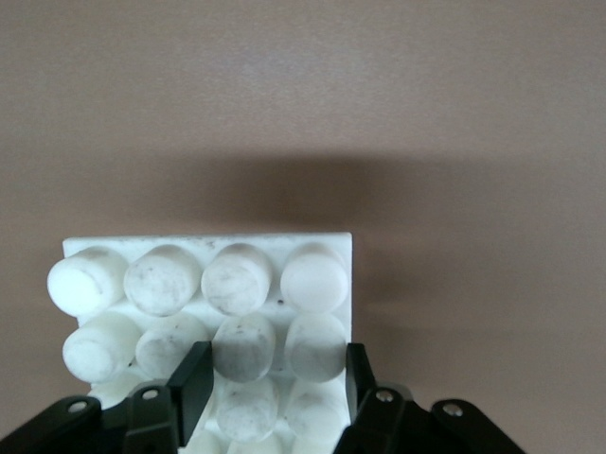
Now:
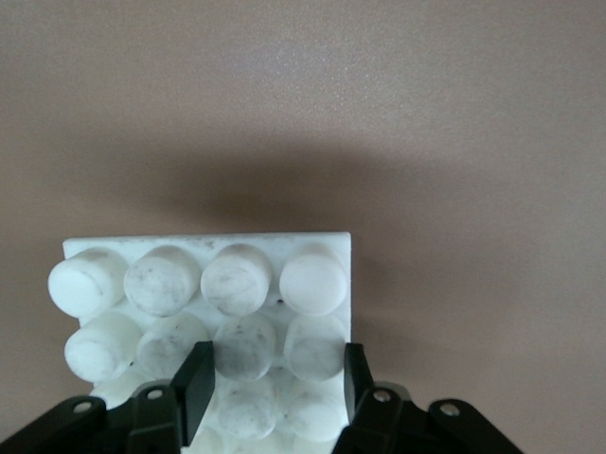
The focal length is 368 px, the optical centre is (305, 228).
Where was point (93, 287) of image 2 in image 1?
moved
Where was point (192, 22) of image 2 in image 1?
out of view
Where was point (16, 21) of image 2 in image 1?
out of view
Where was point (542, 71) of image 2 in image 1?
out of view
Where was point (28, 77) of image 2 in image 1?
out of view
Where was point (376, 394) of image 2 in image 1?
on the gripper
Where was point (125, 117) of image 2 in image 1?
out of view
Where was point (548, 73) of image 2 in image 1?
out of view
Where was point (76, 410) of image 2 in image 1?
on the gripper
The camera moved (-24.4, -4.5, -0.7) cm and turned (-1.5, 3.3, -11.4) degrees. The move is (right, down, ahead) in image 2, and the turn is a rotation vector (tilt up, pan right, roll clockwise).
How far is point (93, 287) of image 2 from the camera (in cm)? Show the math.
In image 1: it moved, so can't triangulate
Depth ≈ 14.4 cm
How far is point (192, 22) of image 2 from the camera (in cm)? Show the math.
In image 1: out of view, so can't triangulate
Depth ≈ 14.1 cm
